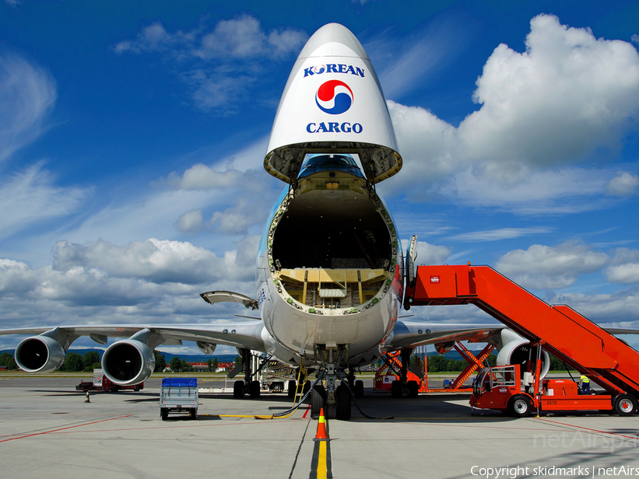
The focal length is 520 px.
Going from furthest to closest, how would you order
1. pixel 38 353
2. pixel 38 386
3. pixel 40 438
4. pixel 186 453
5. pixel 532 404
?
1. pixel 38 386
2. pixel 38 353
3. pixel 532 404
4. pixel 40 438
5. pixel 186 453

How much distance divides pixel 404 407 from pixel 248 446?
29.0 ft

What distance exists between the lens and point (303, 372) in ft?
48.2

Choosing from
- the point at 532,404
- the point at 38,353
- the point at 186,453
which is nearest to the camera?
the point at 186,453

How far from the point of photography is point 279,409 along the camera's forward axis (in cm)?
1419

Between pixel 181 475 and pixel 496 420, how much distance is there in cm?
815

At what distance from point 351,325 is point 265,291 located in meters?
1.98

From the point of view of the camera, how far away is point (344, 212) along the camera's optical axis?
11.8m

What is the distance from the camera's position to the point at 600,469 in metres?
5.81

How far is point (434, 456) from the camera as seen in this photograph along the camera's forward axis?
6.66 metres

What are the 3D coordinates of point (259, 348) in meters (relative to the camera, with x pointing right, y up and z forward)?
(-1.91, -3.48, 16.49)

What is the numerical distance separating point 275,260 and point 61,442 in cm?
518

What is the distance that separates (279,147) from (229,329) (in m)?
8.98

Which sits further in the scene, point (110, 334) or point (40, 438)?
point (110, 334)

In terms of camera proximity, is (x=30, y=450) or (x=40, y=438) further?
(x=40, y=438)

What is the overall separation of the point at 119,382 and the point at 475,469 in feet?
42.5

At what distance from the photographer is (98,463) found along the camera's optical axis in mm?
6253

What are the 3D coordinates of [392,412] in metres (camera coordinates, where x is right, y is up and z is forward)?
(1.92, -4.53, 13.52)

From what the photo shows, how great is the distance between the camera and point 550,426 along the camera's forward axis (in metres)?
10.1

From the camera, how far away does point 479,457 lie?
656cm

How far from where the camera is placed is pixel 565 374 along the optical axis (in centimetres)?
6712

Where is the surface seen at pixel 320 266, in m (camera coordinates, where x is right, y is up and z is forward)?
(0.02, -0.74, 14.26)

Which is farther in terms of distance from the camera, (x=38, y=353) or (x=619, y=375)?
(x=38, y=353)
